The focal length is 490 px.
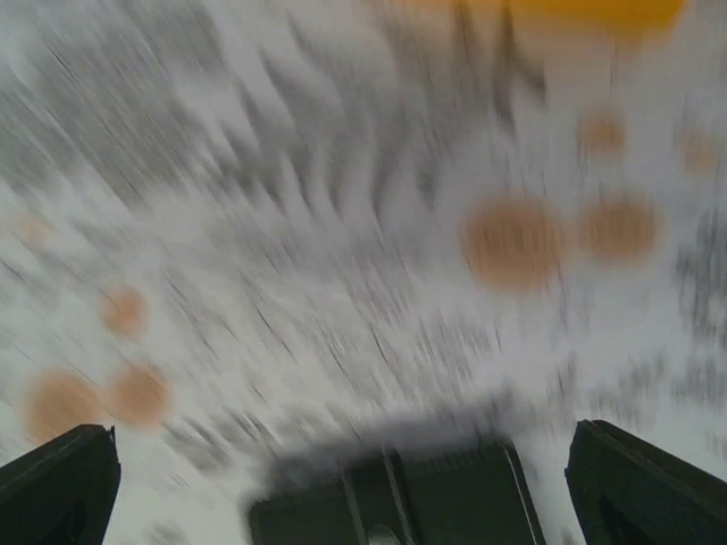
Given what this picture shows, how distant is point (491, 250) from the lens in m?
0.203

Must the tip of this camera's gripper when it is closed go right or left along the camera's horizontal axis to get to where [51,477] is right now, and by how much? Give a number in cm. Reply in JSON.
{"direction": "left", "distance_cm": 4.6}

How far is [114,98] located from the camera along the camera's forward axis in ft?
0.763

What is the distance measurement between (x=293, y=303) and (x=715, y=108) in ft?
0.611

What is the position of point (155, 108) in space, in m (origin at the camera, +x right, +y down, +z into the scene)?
(-0.101, -0.079, 0.229)

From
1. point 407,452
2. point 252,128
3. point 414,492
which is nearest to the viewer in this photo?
point 414,492

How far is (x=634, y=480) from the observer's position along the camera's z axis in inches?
3.08

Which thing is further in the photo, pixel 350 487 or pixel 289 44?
pixel 289 44

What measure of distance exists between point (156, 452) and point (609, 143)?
0.232 m

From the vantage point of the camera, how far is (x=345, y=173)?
21.4cm

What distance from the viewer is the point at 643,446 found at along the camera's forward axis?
0.079m

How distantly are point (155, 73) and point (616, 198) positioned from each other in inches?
8.47

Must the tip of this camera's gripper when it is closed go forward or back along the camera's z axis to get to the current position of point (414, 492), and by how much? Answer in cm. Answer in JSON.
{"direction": "forward", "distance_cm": 7.9}

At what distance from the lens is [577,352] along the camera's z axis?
0.637 ft

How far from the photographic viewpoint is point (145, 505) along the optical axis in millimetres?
207

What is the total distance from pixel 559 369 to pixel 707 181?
9.3 cm

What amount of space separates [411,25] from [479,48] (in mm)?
32

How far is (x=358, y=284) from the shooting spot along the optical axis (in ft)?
0.680

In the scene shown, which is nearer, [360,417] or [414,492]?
[414,492]

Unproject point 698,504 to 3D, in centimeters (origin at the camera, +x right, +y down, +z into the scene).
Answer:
(4.3, 3.0, 6.5)

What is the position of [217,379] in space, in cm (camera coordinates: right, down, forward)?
(-6.4, 4.7, 20.9)

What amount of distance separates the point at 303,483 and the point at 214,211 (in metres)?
0.124

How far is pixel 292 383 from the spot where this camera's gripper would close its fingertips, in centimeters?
11.5

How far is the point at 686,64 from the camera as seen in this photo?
0.202 metres

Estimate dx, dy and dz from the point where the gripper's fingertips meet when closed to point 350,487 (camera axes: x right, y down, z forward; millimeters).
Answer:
(-2, 44, 83)

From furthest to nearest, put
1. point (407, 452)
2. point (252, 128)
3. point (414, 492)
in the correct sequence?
point (252, 128) → point (407, 452) → point (414, 492)

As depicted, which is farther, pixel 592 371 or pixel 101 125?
pixel 101 125
